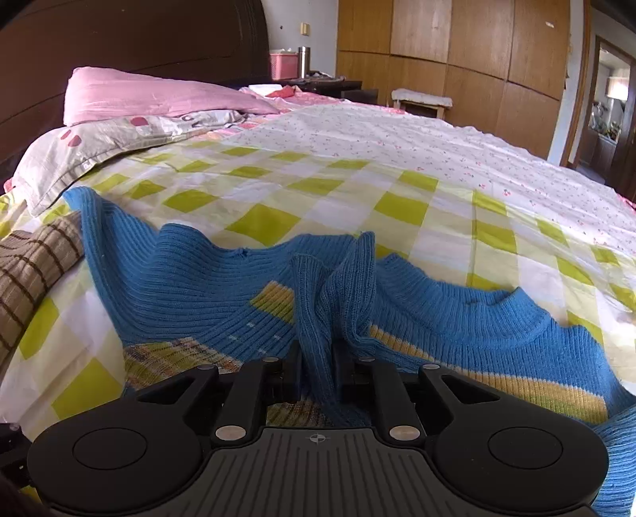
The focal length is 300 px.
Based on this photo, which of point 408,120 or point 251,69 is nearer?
point 408,120

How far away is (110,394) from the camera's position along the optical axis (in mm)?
149

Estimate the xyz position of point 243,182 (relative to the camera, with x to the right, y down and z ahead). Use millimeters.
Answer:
(-97, -119, 363)

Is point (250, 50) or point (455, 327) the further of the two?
point (250, 50)

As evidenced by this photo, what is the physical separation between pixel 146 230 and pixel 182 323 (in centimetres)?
13.1

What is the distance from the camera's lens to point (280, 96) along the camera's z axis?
106.2cm

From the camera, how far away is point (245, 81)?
1.090m

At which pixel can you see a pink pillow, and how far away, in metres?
(151,92), 0.608 metres

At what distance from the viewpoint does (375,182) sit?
1.233ft

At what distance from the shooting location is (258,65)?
1.106m

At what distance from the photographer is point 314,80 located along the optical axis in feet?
3.926

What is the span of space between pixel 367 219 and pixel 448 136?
606mm

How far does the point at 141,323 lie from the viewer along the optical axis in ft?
0.568

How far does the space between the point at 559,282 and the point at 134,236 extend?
0.423m

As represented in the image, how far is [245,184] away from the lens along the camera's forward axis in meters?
0.360

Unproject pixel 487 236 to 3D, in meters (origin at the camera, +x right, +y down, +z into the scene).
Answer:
(0.184, -0.042, 0.286)

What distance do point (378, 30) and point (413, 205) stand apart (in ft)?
6.721

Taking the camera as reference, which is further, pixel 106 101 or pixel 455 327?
pixel 106 101

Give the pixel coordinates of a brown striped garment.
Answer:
(32,263)
